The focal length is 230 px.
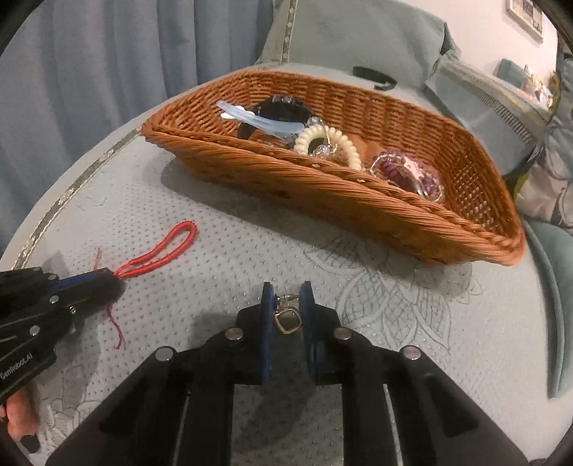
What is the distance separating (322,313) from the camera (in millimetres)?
92

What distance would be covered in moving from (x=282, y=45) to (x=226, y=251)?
41.51 inches

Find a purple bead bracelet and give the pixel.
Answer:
(407, 173)

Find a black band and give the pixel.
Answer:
(374, 77)

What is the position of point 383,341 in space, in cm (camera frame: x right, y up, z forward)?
(5.5, -6.1, 11.0)

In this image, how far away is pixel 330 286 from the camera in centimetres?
13.1

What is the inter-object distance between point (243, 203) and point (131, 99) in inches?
22.59

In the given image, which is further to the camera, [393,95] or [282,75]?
[393,95]

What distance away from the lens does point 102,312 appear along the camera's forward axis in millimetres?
107

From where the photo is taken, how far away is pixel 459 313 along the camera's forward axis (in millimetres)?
119

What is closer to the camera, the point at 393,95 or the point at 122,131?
the point at 122,131

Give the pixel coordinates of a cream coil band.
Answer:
(328,142)

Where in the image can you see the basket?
(326, 195)

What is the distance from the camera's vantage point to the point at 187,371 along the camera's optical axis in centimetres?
6.2

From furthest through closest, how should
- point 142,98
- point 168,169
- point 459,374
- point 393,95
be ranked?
point 393,95, point 142,98, point 168,169, point 459,374

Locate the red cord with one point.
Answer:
(160,254)

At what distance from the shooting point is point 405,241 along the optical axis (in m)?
0.13

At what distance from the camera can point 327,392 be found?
9.2 cm

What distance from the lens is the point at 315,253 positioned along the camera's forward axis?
0.479 ft

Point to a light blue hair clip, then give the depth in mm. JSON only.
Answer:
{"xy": [259, 121], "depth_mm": 162}

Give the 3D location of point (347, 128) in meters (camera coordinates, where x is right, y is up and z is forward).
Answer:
(0.070, 0.119, 0.235)

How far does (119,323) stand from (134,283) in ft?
0.10

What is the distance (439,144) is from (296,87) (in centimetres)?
18.0
